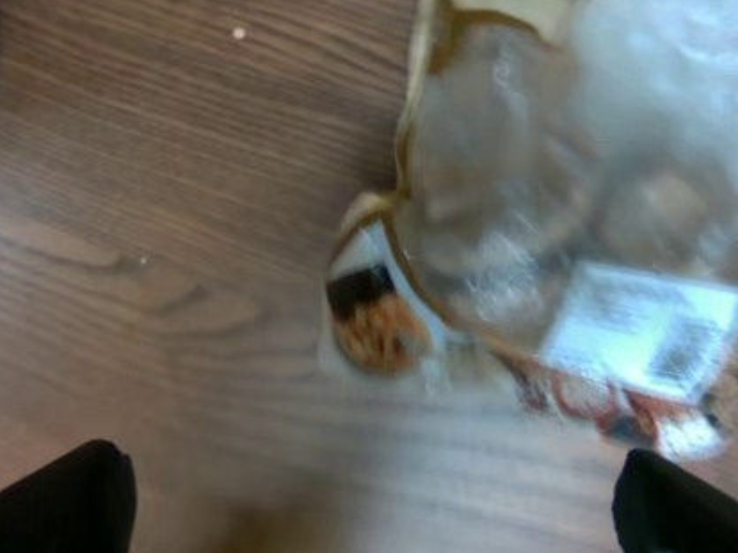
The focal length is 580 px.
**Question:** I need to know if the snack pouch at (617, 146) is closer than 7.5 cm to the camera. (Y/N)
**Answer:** N

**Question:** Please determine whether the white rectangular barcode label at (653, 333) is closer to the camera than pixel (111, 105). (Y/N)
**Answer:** Y

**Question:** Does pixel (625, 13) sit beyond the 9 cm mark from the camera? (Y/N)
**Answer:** Y

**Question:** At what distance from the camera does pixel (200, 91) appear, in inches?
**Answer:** Close to 8.5 in.

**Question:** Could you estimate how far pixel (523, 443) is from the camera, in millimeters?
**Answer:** I'd estimate 225 mm.

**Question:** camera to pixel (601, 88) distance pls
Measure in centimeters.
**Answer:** Roughly 17.4 cm.

